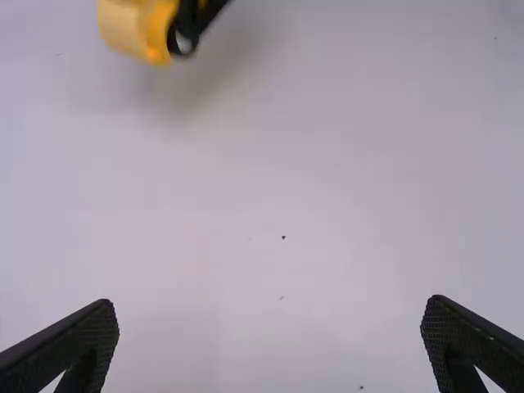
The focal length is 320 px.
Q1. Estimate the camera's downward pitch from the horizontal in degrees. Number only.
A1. 65

